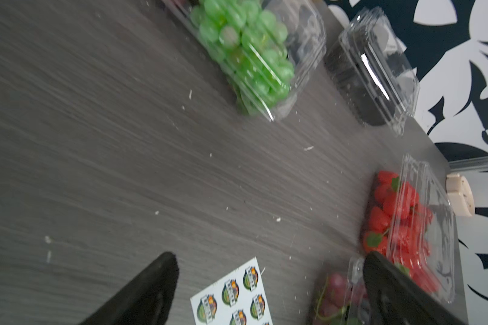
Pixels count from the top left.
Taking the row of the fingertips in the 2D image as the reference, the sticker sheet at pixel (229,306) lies below it.
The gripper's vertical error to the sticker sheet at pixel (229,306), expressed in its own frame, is 5.1 inches down.
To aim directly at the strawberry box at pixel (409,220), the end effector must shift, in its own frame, down.
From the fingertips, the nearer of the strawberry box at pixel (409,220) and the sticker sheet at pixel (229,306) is the sticker sheet.
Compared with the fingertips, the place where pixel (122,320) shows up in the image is lower.
